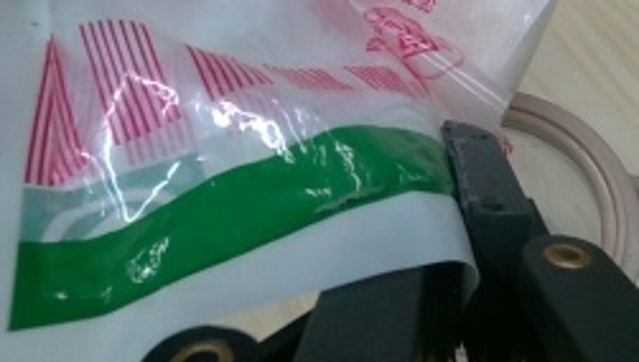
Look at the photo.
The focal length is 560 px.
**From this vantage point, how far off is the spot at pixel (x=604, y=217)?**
~0.132 m

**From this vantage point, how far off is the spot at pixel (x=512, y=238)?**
~0.076 m

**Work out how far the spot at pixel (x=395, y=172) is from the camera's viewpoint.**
~0.085 m

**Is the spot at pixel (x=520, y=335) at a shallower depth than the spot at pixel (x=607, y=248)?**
yes

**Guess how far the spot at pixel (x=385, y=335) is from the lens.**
~0.061 m

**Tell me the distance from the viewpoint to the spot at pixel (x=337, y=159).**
~0.087 m

